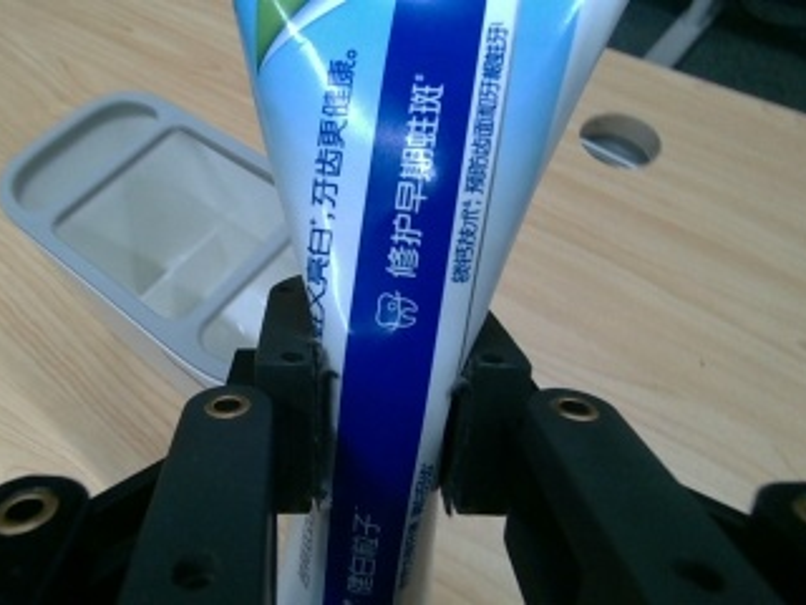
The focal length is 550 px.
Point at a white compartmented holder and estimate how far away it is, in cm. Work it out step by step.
Pixel: (137, 192)
Endpoints: (94, 294), (240, 147)
Size in pixels = √((240 − 94)² + (294 − 147)²) = 207 px
Real size ≈ 7.8 cm
Distance = focal length × real size / size in pixels = 550 × 7.8 / 207 = 20.7 cm
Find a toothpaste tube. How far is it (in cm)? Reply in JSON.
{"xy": [416, 92], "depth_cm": 7.1}
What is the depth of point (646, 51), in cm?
138.8
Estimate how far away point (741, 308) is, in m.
0.286
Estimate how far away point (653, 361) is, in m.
0.275
